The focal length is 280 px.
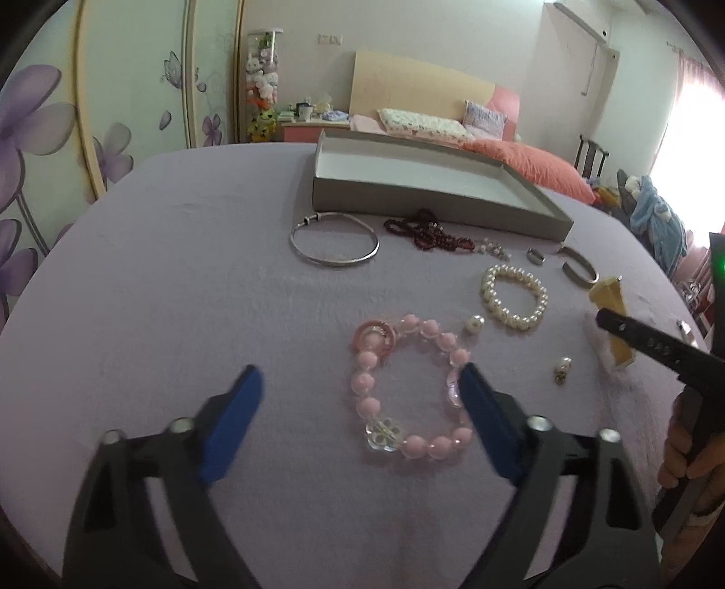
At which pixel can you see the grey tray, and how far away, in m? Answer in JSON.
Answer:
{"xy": [431, 204], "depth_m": 0.253}

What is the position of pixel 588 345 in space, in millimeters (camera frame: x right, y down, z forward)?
(199, 44, 182)

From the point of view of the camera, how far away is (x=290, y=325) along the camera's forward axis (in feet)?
0.536

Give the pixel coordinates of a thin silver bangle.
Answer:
[334, 238]

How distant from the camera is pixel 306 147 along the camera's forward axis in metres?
0.392

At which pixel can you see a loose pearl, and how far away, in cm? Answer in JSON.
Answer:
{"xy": [475, 324], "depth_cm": 17.6}

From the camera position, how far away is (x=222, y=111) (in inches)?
54.85

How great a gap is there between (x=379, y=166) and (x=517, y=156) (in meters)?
1.130

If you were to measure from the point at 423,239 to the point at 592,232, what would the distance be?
0.397 meters

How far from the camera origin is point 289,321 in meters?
0.165

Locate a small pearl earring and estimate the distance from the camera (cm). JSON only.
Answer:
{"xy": [562, 368], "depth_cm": 15.7}

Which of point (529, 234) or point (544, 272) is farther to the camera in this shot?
point (529, 234)

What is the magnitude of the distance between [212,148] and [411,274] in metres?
0.406

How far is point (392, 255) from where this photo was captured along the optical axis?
222 millimetres

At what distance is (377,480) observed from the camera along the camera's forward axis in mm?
109

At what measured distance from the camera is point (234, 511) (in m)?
0.087

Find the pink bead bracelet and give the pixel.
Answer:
[408,390]

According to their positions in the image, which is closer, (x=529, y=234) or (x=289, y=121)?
(x=529, y=234)

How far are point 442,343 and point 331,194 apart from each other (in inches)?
6.36

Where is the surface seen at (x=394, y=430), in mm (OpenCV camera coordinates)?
(16, 67, 127)

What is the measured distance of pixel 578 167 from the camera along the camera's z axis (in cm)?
185.9

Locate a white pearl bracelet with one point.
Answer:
(514, 297)
